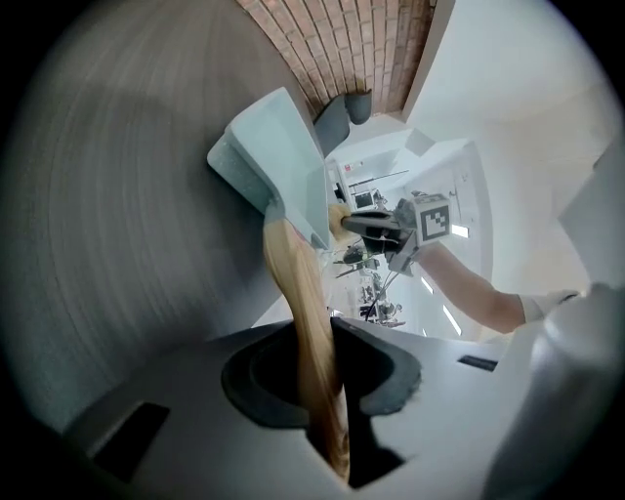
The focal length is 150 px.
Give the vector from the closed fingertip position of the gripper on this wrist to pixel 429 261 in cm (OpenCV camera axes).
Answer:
(22.2, -2.6, 14.3)

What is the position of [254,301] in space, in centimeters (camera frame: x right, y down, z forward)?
(-4.5, 4.1, 10.3)

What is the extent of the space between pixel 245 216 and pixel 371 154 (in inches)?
64.70

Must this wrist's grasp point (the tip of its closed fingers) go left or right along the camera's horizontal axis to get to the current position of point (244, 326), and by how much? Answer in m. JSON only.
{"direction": "left", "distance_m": 0.056}

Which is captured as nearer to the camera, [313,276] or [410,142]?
[313,276]

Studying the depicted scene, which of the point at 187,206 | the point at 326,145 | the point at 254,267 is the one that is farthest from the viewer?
the point at 326,145

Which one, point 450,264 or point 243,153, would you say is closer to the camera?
point 243,153

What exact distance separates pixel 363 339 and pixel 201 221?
112mm

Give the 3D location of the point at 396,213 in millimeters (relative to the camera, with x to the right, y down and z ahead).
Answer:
(160, -66, 262)

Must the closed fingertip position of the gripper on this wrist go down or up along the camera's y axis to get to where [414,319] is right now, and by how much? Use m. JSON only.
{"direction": "down", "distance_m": 1.949}

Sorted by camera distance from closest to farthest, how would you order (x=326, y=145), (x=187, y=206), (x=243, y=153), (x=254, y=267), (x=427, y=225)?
(x=187, y=206) < (x=243, y=153) < (x=254, y=267) < (x=427, y=225) < (x=326, y=145)

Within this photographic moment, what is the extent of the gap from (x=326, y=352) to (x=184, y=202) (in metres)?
0.11

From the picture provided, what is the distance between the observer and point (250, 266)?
107mm

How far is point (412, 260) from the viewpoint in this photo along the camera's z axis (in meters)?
0.26

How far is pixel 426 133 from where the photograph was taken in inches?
33.39

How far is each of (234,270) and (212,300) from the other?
2.6 cm

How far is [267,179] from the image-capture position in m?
0.10

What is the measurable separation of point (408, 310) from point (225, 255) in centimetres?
457.4

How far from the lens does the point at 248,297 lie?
9.9 cm

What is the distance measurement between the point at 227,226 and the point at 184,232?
3.2cm

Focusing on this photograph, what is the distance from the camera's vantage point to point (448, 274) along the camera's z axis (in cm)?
23.7

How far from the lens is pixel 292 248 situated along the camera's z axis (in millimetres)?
96

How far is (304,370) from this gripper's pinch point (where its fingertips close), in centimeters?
4.4

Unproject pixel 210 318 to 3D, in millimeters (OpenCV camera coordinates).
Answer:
(-57, 39, 66)

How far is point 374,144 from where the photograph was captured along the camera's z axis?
3.616 feet

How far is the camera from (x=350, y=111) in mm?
762

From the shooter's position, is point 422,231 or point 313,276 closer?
point 313,276
